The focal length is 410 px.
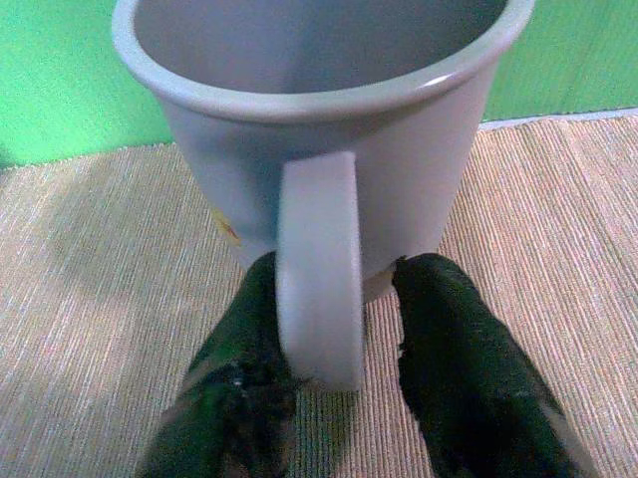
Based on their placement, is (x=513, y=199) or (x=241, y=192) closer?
(x=241, y=192)

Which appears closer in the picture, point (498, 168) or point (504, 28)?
point (504, 28)

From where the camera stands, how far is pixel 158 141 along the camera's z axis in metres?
0.190

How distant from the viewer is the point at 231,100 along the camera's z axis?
66 mm

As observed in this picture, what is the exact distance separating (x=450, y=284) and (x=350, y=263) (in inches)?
1.01

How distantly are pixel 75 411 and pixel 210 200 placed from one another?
3.12 inches

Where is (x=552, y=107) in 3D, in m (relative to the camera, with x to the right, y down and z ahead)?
(0.099, -0.054, 0.171)

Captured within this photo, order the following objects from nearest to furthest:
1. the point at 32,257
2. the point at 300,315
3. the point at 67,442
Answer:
the point at 300,315, the point at 67,442, the point at 32,257

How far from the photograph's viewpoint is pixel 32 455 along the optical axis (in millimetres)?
120

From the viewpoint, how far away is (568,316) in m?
0.126

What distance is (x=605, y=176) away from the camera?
0.505 feet

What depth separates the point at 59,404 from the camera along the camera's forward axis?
127 mm

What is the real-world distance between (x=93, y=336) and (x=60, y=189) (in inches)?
3.17

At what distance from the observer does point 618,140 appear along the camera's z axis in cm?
16.3

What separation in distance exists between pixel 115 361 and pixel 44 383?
0.076 ft

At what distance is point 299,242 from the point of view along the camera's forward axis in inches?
2.49

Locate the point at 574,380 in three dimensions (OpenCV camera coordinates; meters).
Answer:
(0.073, 0.041, 0.115)

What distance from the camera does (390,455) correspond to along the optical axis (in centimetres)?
10.8

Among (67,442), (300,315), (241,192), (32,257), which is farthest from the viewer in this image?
(32,257)

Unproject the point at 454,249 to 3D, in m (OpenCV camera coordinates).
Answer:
(0.048, 0.005, 0.144)

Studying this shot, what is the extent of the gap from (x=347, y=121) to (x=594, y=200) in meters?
0.128

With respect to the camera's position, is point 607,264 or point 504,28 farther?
point 607,264

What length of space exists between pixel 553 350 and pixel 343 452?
0.226 ft
